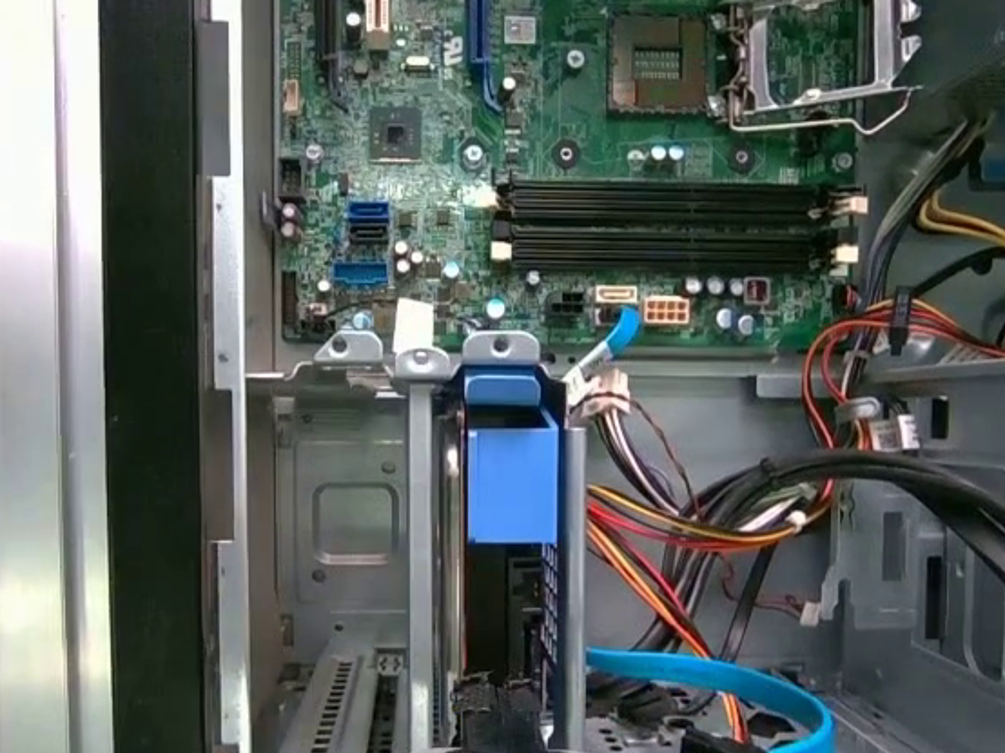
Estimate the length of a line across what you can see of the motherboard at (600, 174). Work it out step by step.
True size ≈ 24.3 cm
Endpoints: (278, 173), (853, 176)
Apparent size = √((853 − 278)² + (176 − 173)²) = 575 px
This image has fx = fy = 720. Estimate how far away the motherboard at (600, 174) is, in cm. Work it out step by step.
Depth = focal length × true size ÷ apparent size = 720 × 24.3 ÷ 575 = 30.4 cm
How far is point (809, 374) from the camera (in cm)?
29.6
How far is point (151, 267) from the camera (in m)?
0.144
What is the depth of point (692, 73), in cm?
30.1
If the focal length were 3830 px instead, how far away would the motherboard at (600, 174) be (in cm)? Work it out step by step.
Depth = focal length × true size ÷ apparent size = 3830 × 24.3 ÷ 575 = 161.9 cm
